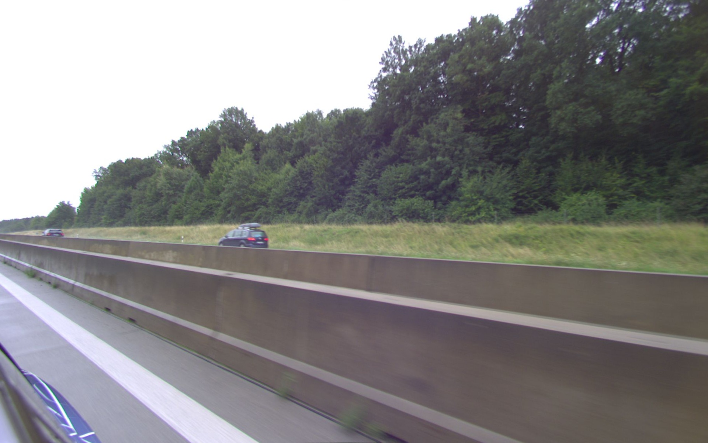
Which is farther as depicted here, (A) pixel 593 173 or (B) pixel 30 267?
(A) pixel 593 173

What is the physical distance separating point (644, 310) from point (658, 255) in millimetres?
20194

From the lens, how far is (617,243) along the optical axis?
21.7 meters

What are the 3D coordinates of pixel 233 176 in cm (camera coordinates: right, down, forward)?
(-2094, -781, 6723)

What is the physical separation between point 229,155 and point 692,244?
76.3 meters

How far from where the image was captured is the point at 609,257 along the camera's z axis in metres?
20.6

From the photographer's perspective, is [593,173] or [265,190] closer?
[593,173]

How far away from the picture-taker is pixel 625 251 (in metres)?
20.7

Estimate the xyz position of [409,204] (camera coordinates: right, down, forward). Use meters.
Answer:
(6.97, -1.78, 42.35)

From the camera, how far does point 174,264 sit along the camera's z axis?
37.3 feet

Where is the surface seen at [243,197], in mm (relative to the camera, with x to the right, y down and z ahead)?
(-18974, -4035, 66467)

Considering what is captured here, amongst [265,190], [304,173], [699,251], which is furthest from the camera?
[265,190]

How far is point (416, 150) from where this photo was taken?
4688cm

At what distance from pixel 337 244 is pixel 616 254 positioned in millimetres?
21530

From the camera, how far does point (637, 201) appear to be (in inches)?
1461

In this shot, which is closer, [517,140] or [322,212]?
[517,140]

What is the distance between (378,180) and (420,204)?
11.7 meters

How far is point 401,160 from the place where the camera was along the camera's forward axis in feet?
174

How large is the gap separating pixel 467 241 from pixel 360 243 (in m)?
9.49

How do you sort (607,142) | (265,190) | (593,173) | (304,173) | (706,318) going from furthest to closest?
(265,190) > (304,173) > (607,142) > (593,173) > (706,318)

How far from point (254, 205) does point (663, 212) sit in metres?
53.8

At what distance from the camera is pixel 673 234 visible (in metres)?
20.5

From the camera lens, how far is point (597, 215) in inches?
1279
